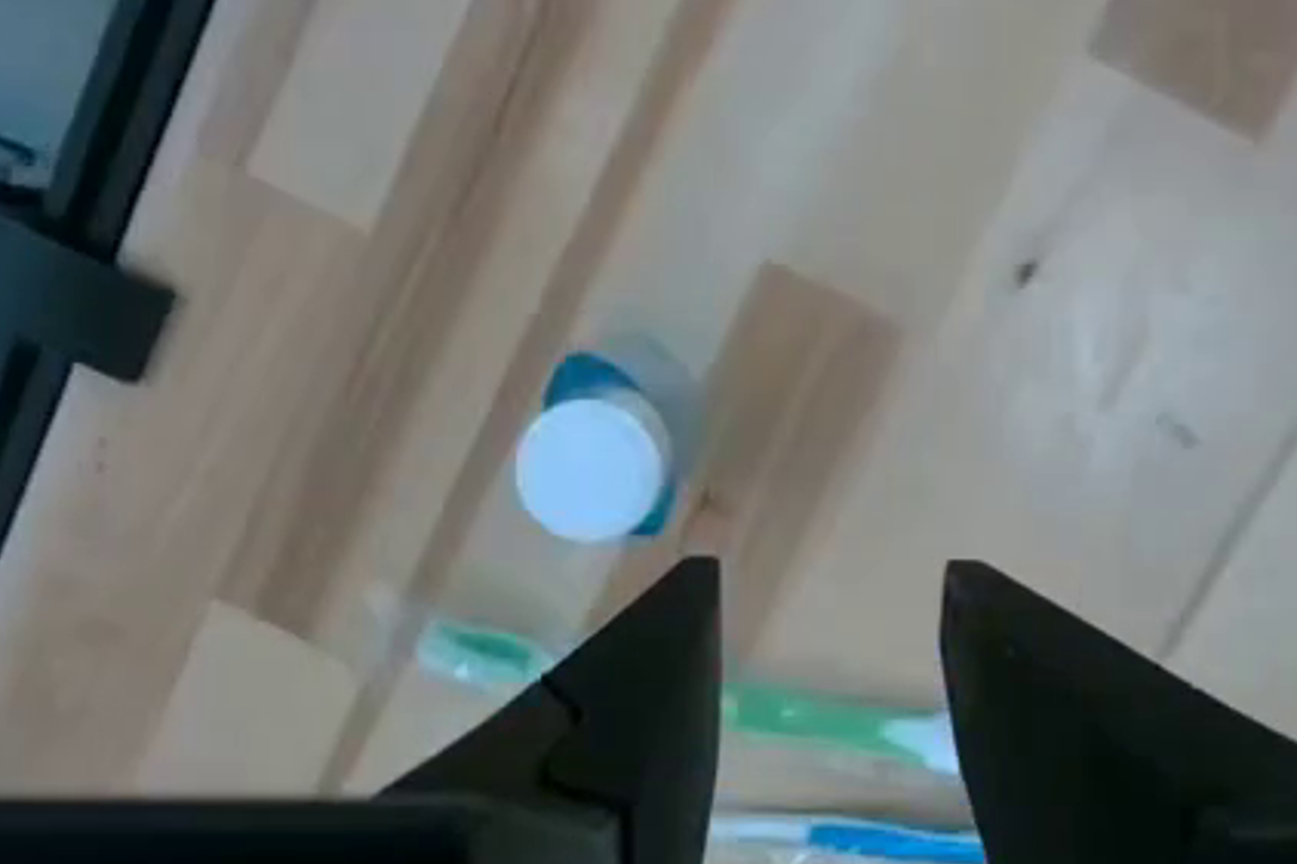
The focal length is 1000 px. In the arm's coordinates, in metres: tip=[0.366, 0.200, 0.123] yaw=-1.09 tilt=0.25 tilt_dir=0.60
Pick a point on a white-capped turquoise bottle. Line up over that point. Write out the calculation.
White-capped turquoise bottle: at (591, 465)
Where the gripper would land: (799, 444)
Gap right in the image ≈ -0.034 m
Gap up in the image ≈ 0.009 m (measured in the arm's xy plane; from this camera angle, the point appears below the landing spot)
Image right, in the arm's axes = (cos(yaw), sin(yaw)) = (cos(-1.09), sin(-1.09)) = (0.462, -0.887)
Image up, in the arm's axes = (-sin(yaw), cos(yaw)) = (0.887, 0.462)
Move = gap right × image right + gap up × image up = -0.034 × (0.462, -0.887) + 0.009 × (0.887, 0.462) = (-0.008, 0.034) m
New position = tip + move = (0.366, 0.200) + (-0.008, 0.034) = (0.358, 0.234) m
Length of the move = √((-0.008)² + 0.034²) = 0.035 m
Lined up before the move (within 0.02 m)? 0.035 ≥ 0.02, so no
